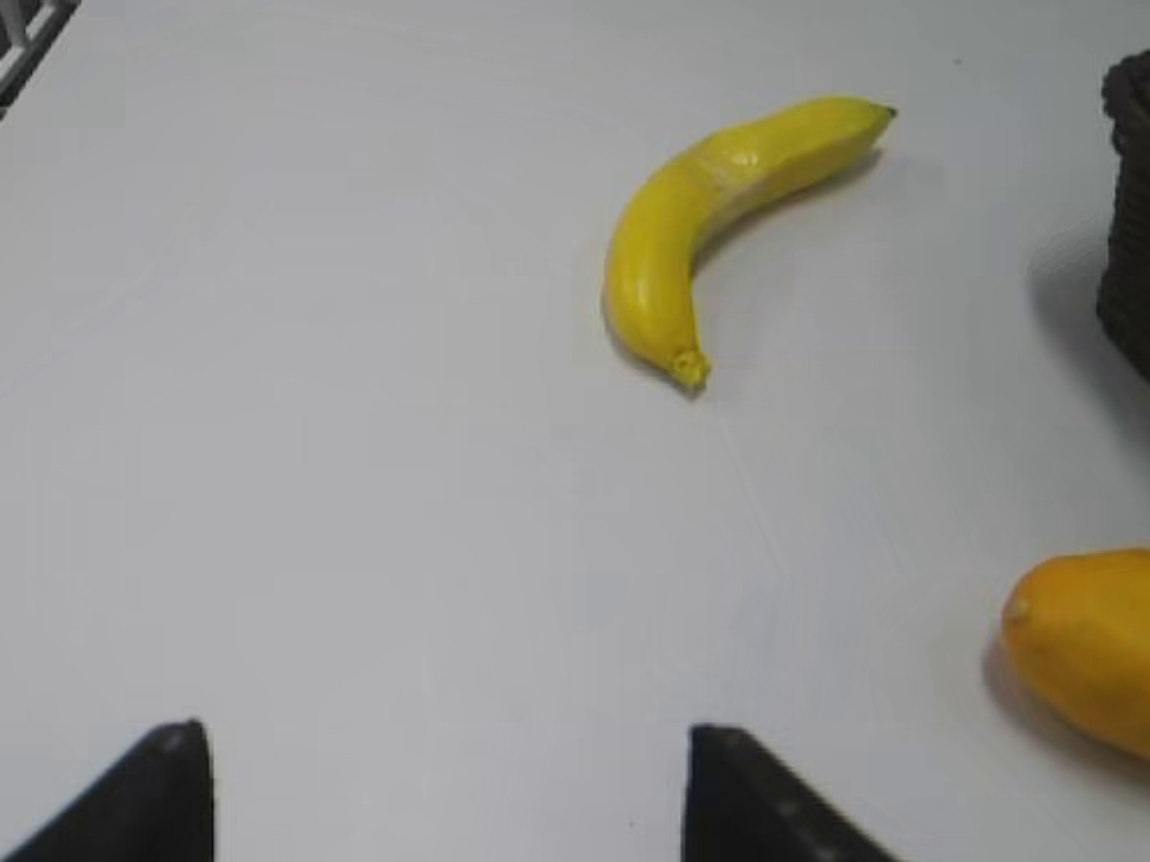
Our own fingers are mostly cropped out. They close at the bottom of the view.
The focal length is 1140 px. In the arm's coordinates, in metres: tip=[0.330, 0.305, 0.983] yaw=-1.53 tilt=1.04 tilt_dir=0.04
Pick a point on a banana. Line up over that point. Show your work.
Banana: pixel (726, 203)
Going straight down, the gripper lands: below the image
Offset right in the image ≈ 0.118 m
Offset up in the image ≈ 0.338 m
Image right, in the arm's axes = (cos(yaw), sin(yaw)) = (cos(-1.53), sin(-1.53)) = (0.041, -0.999)
Image up, in the arm's axes = (-sin(yaw), cos(yaw)) = (0.999, 0.041)
Move = offset right * image right + offset up * image up = 0.118 * (0.041, -0.999) + 0.338 * (0.999, 0.041) = (0.343, -0.104) m
Target = tip + move = (0.330, 0.305) + (0.343, -0.104) = (0.673, 0.201) m
Length of the move = sqrt(0.343^2 + (-0.104)^2) = 0.358 m
Lined up already (within 0.02 m)? 0.358 >= 0.02, so no
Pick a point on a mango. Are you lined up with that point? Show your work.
Mango: pixel (1095, 654)
Going straight down, the gripper lands: below the image
Offset right in the image ≈ 0.184 m
Offset up in the image ≈ 0.122 m
Image right, in the arm's axes = (cos(yaw), sin(yaw)) = (cos(-1.53), sin(-1.53)) = (0.041, -0.999)
Image up, in the arm's axes = (-sin(yaw), cos(yaw)) = (0.999, 0.041)
Move = offset right * image right + offset up * image up = 0.184 * (0.041, -0.999) + 0.122 * (0.999, 0.041) = (0.129, -0.179) m
Target = tip + move = (0.330, 0.305) + (0.129, -0.179) = (0.459, 0.126) m
Length of the move = sqrt(0.129^2 + (-0.179)^2) = 0.221 m
Lined up (within 0.02 m)? 0.221 >= 0.02, so no
